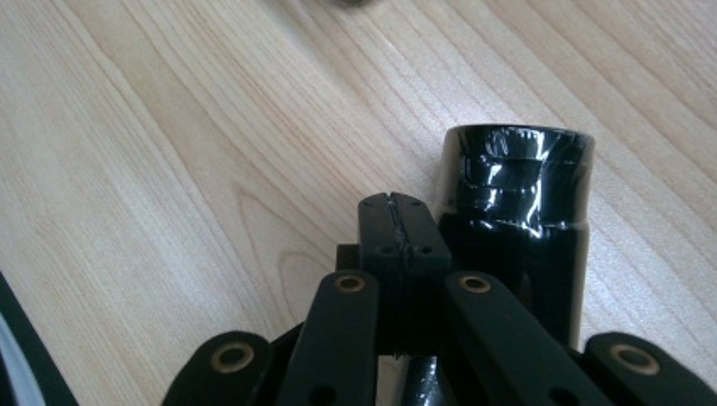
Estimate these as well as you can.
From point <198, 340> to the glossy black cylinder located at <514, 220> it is 4.6 inches.
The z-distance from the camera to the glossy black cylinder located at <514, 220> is 3.1 inches.
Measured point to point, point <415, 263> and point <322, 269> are 2.4 inches apart.
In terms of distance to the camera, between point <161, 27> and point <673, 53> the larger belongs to point <161, 27>.
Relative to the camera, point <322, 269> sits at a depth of 5.1 inches.
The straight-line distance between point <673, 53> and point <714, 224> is 2.2 inches.
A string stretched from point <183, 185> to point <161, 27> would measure 2.6 inches.
